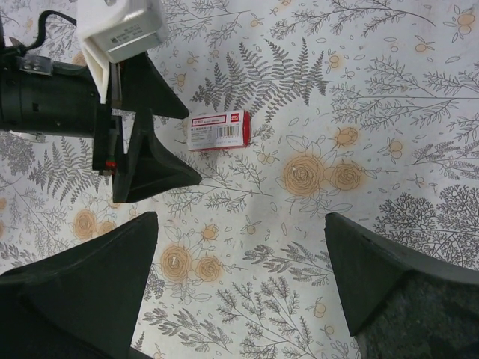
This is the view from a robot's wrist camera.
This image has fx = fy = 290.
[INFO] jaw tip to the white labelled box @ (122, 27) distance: 129 millimeters
